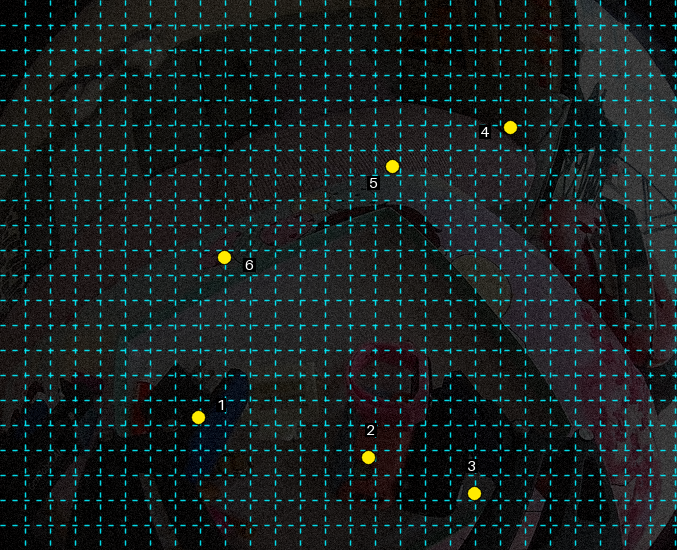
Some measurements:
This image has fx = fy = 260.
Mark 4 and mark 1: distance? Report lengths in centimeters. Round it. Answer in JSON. {"answer_cm": 82}
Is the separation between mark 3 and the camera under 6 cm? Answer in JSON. {"answer": false}
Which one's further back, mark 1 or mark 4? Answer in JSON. {"answer": "mark 4"}
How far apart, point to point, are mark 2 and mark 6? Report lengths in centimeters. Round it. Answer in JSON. {"answer_cm": 24}
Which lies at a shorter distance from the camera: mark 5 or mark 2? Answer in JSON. {"answer": "mark 2"}
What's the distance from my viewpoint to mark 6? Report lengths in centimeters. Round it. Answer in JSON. {"answer_cm": 27}
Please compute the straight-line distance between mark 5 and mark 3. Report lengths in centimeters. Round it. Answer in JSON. {"answer_cm": 45}
